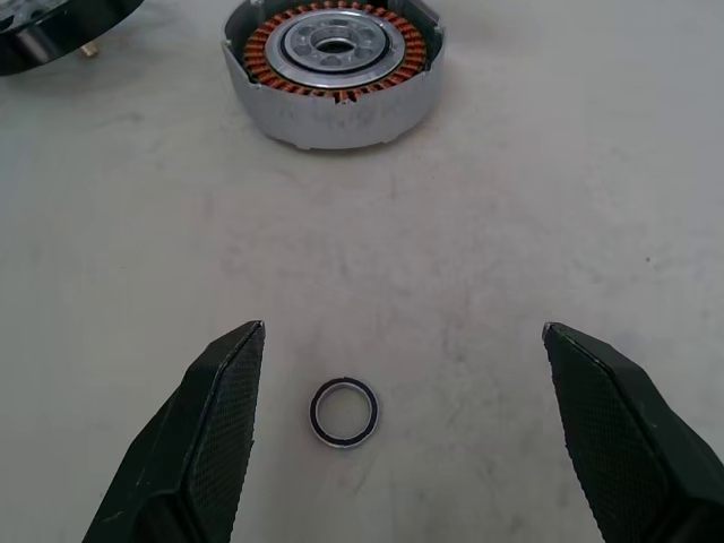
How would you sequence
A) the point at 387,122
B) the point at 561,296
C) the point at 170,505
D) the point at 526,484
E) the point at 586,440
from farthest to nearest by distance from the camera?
the point at 387,122
the point at 561,296
the point at 526,484
the point at 586,440
the point at 170,505

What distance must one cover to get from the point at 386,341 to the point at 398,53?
122mm

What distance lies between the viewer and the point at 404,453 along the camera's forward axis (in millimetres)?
122

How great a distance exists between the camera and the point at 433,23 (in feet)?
0.626

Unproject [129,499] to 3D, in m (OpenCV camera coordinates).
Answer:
(-0.030, 0.030, 0.058)

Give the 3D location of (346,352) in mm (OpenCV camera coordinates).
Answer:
(-3, 25, 137)

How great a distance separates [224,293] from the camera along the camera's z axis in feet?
0.486

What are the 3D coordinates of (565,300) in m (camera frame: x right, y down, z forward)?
(0.069, 0.010, 0.148)

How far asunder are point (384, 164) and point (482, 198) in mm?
42

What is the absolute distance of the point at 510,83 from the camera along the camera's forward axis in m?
0.213

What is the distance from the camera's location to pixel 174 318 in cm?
14.3

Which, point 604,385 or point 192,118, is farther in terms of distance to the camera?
point 192,118

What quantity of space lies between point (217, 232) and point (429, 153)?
0.091m

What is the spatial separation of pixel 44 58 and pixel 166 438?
0.631 feet

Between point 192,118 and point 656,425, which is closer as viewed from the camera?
point 656,425

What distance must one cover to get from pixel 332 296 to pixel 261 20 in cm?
14.0

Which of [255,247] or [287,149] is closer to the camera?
[255,247]

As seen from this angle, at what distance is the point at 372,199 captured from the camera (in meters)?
0.172

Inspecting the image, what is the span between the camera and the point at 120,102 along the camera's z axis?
0.203 metres

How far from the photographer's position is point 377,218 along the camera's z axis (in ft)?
0.546

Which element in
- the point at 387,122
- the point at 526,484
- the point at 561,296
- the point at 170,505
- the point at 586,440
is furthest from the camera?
the point at 387,122

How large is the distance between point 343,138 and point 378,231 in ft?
0.136

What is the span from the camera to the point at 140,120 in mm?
196
